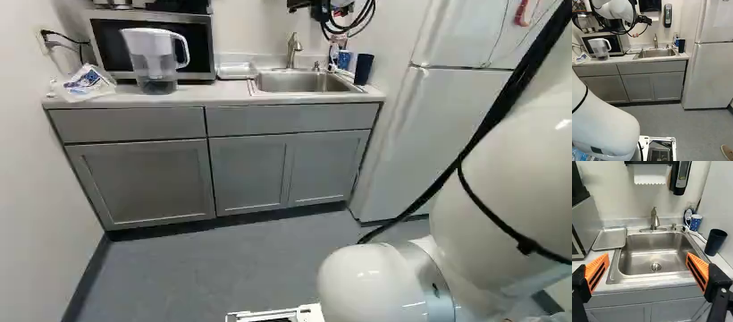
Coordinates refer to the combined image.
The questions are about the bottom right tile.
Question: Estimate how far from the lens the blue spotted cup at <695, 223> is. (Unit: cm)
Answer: 83.8 cm

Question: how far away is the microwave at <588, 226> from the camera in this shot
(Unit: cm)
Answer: 67.3 cm

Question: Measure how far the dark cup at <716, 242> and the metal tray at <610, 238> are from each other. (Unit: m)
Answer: 0.757 m

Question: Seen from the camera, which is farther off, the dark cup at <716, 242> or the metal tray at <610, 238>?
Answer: the metal tray

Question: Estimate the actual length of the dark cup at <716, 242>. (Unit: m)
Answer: 0.182 m

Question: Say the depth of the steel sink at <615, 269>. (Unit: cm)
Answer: 58.1 cm

